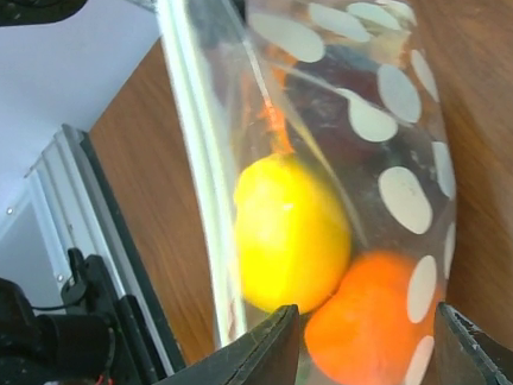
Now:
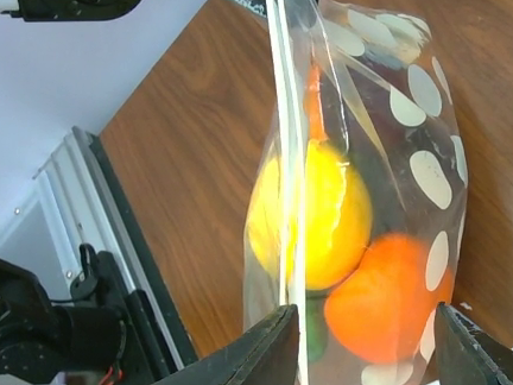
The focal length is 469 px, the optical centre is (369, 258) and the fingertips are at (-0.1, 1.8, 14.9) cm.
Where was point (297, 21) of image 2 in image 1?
[216, 38]
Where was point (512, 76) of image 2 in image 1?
[511, 74]
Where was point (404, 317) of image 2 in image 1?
[388, 346]
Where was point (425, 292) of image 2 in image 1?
[409, 323]
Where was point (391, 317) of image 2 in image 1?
[374, 346]
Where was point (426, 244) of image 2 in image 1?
[408, 269]
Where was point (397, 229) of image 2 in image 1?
[377, 250]
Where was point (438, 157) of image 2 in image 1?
[417, 170]
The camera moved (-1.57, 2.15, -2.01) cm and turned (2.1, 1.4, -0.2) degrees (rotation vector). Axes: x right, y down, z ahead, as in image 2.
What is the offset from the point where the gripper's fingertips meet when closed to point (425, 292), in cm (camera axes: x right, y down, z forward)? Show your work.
Match in image 1: (409, 323)
Lens distortion: small
Without the rotation = (409, 323) rotated by (-2.1, -1.4, 0.2) degrees = (397, 341)
Disparity in y = 341 - 292 = 49 px
Pixels from centre = 341 - 258 = 83 px
Depth = (focal length × move down - pixels from centre × move ahead) / disparity = (469 × 2.15 - 83 × (-2.01)) / 49 = (1008.35 - (-166.83)) / 49 = 1175.18 / 49 = 24.0 cm
Right of the camera = (x - centre x) × depth / focal length = (425 - 369) × 24.0 / 469 = 2.9 cm
Down from the camera = (y - centre y) × depth / focal length = (292 - 258) × 24.0 / 469 = 1.7 cm
Offset = (right, down, depth) - fingertips = (2.9, 1.7, 24.0) - (-0.1, 1.8, 14.9) = (3.0, -0.1, 9.1) cm
Would the fingertips close on that exact spot? no
